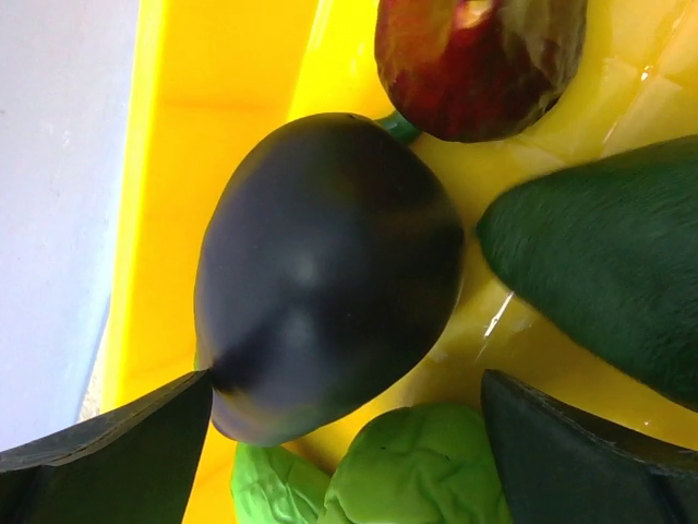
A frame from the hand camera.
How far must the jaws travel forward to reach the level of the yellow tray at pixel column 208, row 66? ~7 centimeters.
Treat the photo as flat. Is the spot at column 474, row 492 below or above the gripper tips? Below.
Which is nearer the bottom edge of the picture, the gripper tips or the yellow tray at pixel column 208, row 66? The gripper tips.
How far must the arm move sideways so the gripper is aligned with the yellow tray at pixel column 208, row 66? 4 centimeters to the left.
